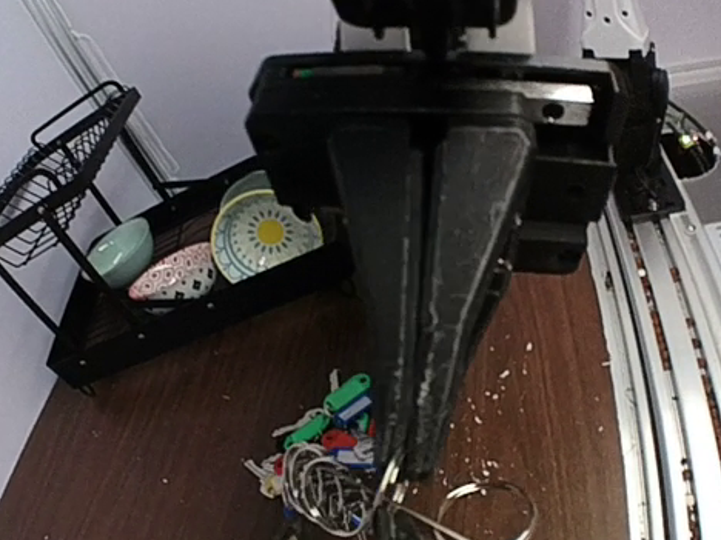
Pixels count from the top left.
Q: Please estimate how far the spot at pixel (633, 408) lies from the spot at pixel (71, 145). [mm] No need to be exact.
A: 777
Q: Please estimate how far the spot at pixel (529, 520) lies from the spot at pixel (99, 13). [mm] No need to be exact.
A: 899
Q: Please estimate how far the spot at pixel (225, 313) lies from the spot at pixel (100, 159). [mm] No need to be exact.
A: 209
